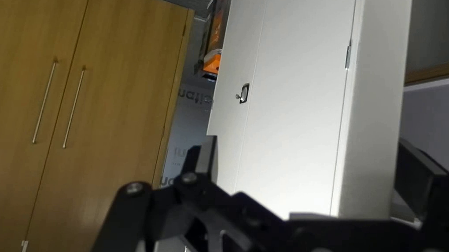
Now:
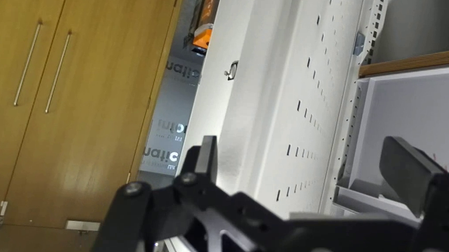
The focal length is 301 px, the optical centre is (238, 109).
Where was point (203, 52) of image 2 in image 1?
[213, 78]
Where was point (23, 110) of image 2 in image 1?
[41, 147]
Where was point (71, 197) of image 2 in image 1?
[90, 232]
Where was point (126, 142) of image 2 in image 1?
[142, 172]
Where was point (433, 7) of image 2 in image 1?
[446, 13]
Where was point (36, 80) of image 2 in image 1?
[53, 117]
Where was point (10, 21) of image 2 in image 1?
[28, 62]
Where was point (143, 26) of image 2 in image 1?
[154, 56]
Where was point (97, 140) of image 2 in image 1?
[114, 172]
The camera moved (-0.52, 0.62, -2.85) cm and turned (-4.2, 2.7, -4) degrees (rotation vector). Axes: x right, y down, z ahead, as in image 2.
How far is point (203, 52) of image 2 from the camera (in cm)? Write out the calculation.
In image 1: (213, 78)
Lens distortion: small
Without the rotation = (213, 78) rotated by (4.2, -2.7, 4) degrees = (201, 53)
Disparity in x = 201 − 203 = -2 px, too small to triangulate
Depth by eye ≈ 265.5 cm
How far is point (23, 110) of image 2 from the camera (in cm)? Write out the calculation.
In image 1: (41, 147)
Lens distortion: small
Without the rotation = (41, 147) rotated by (4.2, -2.7, 4) degrees = (20, 111)
Disparity in x = 20 − 23 = -3 px, too small to triangulate
Depth by eye ≈ 236.2 cm
